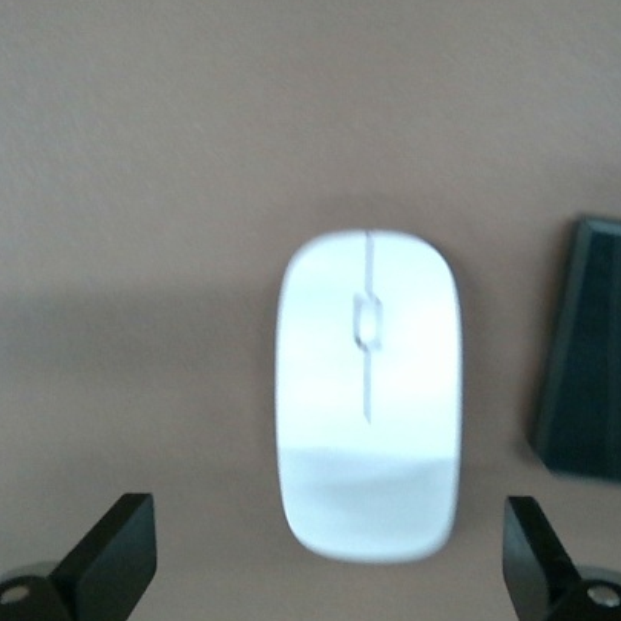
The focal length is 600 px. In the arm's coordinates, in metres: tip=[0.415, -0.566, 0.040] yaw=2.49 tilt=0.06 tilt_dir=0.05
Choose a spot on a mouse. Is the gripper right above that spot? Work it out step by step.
Mouse: at (367, 399)
Spot straight below the gripper: (338, 487)
Gap right in the picture ≈ 0.010 m
Gap up in the picture ≈ 0.030 m
Picture right, in the arm's axes = (cos(yaw), sin(yaw)) = (cos(2.49), sin(2.49)) = (-0.795, 0.606)
Picture up, in the arm's axes = (-sin(yaw), cos(yaw)) = (-0.606, -0.795)
Move = gap right × picture right + gap up × picture up = 0.010 × (-0.795, 0.606) + 0.030 × (-0.606, -0.795) = (-0.026, -0.018) m
Goal = tip + move = (0.415, -0.566) + (-0.026, -0.018) = (0.389, -0.584) m
Length of the move = √((-0.026)² + (-0.018)²) = 0.032 m
Lined up (within 0.02 m)? 0.032 ≥ 0.02, so no
